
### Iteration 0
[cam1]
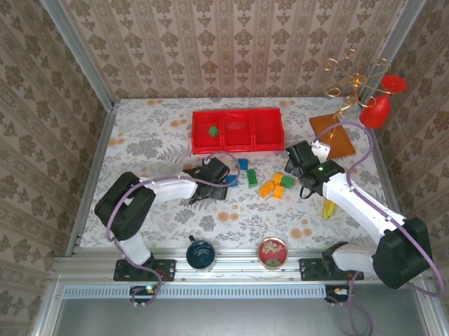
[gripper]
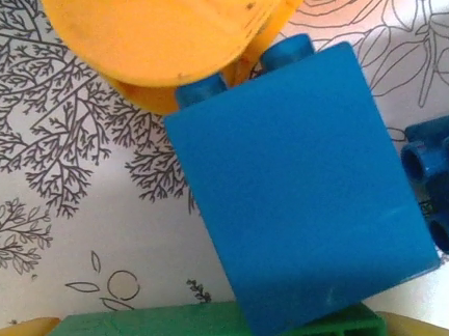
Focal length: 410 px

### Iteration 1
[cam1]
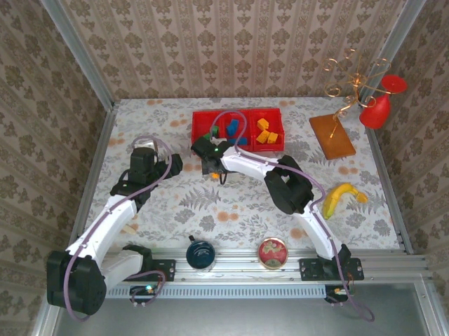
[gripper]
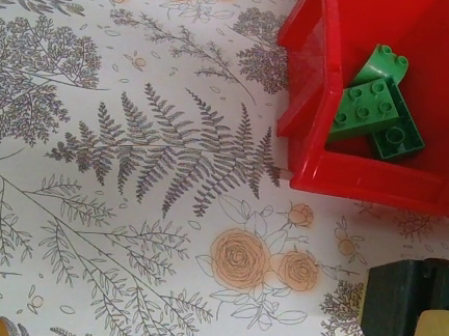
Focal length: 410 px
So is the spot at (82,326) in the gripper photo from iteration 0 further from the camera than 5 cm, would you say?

yes

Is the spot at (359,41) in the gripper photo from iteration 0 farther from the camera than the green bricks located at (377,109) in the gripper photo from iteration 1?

no

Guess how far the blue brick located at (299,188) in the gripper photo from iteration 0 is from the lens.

about 6.3 cm

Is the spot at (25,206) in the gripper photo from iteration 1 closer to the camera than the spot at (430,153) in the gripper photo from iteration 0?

no

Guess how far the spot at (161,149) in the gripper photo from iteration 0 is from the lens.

about 9.4 cm

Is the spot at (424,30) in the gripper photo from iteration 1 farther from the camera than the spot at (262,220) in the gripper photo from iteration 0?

yes

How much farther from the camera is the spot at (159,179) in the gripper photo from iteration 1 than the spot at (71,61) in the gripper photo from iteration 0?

17.1 cm

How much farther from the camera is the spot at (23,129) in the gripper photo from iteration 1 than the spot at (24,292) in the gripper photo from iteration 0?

16.0 cm

